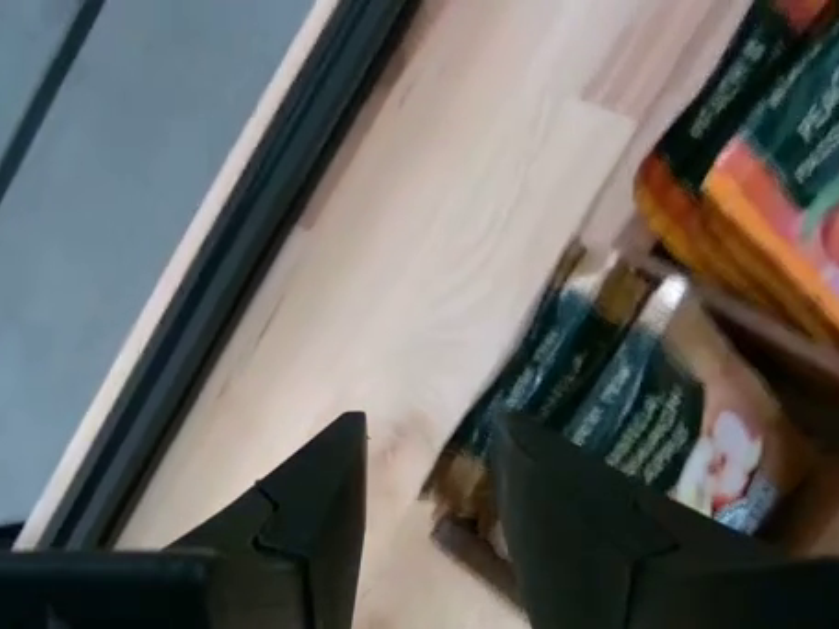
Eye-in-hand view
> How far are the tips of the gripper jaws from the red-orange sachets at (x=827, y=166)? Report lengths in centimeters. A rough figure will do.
About 10 cm.
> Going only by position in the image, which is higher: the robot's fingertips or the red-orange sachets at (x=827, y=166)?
The red-orange sachets at (x=827, y=166).
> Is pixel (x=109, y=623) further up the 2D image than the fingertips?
No.
